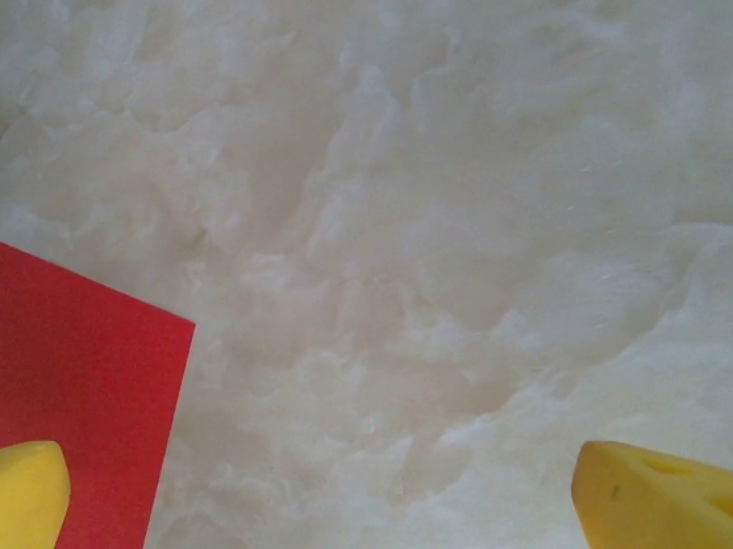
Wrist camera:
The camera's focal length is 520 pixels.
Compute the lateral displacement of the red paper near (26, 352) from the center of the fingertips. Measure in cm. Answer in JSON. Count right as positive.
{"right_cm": -13.7}
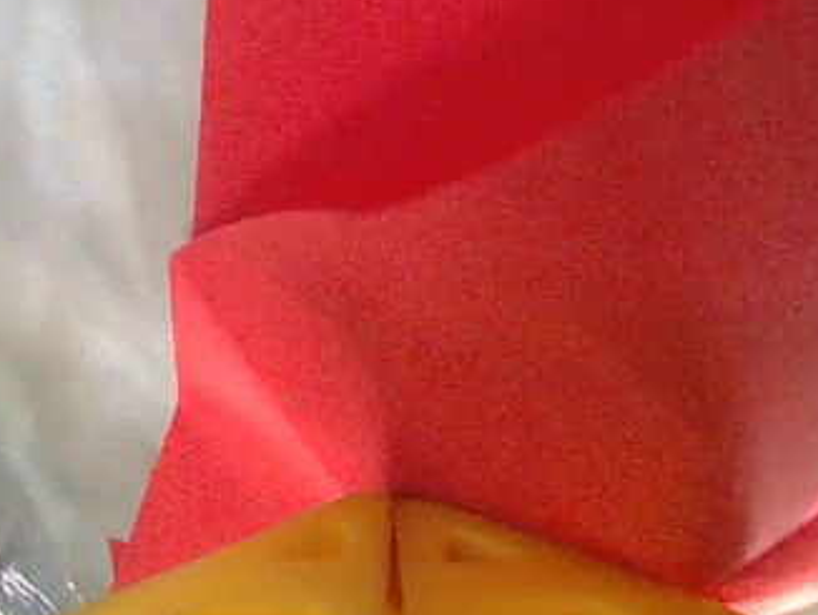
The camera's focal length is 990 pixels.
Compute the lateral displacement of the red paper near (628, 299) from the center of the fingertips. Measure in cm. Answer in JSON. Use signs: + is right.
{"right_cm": 1.4}
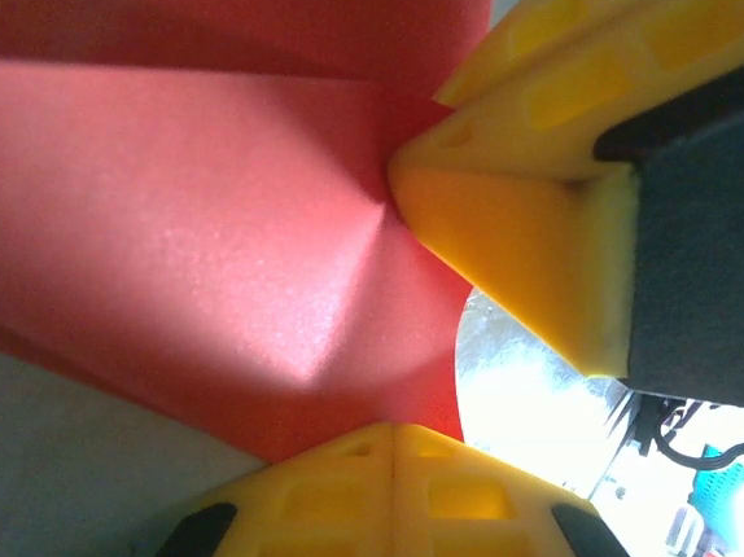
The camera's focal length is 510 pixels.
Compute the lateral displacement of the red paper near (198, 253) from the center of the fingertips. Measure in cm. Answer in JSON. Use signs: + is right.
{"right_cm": -2.2}
